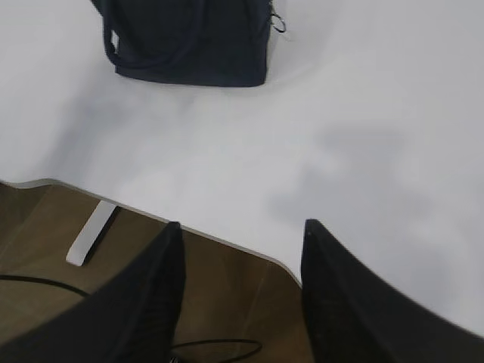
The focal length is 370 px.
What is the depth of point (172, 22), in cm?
44.3
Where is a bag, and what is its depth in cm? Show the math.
Pixel: (182, 41)
Opposite edges: (104, 43), (267, 43)
Span in pixels = 267 - 104 = 163 px
Actual span ≈ 20.8 cm
Depth = focal length · actual span / span in pixels = 370 · 20.8 / 163 = 47.2 cm
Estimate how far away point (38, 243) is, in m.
1.315
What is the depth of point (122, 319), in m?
0.068
